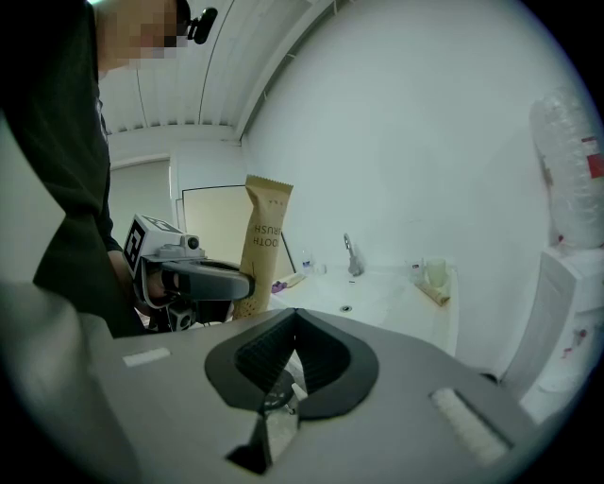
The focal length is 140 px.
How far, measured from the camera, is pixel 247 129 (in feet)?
5.74

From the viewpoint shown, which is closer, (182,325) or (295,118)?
(182,325)

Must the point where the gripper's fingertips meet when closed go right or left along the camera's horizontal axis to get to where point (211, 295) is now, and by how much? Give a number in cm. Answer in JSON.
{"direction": "left", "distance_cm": 7.8}

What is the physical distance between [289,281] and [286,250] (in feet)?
1.70

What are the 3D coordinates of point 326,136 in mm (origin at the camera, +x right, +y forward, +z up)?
(171, 837, 683)

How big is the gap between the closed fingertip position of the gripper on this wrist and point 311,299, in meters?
0.71

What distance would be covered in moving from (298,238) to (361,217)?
65.5 centimetres

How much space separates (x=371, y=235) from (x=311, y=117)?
95.0 centimetres

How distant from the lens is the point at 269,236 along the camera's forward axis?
0.13 m

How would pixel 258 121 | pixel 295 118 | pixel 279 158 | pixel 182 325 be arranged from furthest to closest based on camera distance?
pixel 258 121 → pixel 279 158 → pixel 295 118 → pixel 182 325

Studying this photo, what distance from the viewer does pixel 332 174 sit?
0.88 meters

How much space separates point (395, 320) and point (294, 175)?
1185 mm

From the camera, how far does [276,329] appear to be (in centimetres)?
8.0

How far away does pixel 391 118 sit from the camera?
51.0 centimetres

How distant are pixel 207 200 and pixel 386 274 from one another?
158.4 centimetres

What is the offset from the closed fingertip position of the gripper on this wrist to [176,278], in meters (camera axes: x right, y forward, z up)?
(-0.121, 0.010, 0.011)

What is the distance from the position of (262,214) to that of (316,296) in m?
0.76

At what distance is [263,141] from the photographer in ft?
4.78

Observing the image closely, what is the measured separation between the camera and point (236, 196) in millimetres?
1403

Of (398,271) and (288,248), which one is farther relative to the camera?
(288,248)

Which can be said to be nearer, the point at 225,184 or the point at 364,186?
the point at 364,186

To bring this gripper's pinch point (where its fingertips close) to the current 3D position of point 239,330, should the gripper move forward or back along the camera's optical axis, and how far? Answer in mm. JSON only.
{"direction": "back", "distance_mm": 38}

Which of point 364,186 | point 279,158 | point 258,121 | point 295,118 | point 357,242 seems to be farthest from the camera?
point 258,121

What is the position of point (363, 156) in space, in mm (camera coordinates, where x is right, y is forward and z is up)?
(348, 686, 448)

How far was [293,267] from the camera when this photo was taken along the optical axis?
148.4 centimetres

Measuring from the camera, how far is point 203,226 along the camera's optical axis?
115.4cm

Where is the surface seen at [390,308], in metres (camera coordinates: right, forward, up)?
(0.337, 0.453, -0.266)
